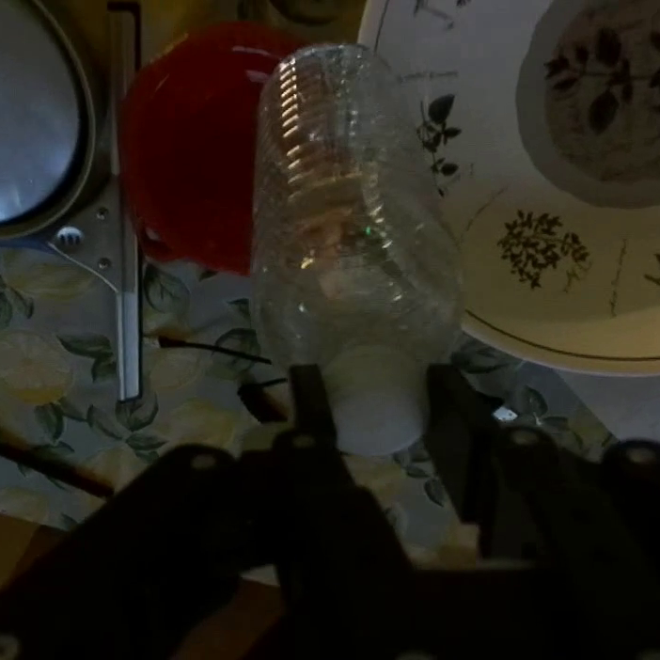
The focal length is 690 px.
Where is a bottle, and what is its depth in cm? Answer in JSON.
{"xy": [356, 308], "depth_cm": 17.3}
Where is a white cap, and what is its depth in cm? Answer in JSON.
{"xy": [373, 376], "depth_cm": 15.9}
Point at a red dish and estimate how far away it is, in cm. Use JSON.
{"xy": [189, 108], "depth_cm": 41.0}
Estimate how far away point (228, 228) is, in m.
0.444
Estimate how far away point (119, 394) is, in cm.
55.9
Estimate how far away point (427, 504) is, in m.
0.587
